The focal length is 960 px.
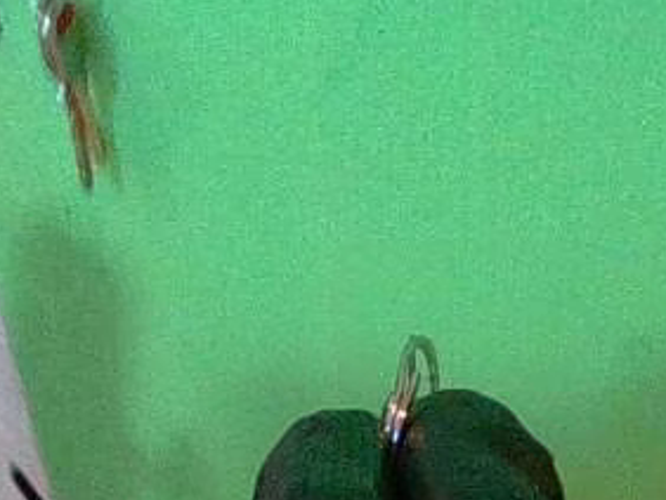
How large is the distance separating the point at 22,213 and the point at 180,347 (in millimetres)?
79

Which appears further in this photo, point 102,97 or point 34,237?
point 34,237

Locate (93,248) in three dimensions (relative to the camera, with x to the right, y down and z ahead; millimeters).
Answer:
(-72, 0, 288)

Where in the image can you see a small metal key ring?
(414, 369)

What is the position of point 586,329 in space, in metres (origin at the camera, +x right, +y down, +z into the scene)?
(0.046, 0.014, 0.173)

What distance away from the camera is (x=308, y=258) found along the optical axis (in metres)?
0.220

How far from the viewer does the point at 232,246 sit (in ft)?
0.780

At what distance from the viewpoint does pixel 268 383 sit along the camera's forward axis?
0.250m

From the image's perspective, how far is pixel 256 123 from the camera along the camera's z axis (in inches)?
8.45

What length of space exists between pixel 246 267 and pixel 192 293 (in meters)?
0.028

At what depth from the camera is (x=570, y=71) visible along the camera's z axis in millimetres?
157

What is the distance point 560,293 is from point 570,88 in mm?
37

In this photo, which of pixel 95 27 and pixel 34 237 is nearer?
pixel 95 27

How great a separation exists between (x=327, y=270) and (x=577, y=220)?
0.221 ft

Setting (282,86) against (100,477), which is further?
(100,477)

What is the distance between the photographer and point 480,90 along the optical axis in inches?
6.70

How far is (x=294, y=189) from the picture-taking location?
214 mm

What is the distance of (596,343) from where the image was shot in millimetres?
172
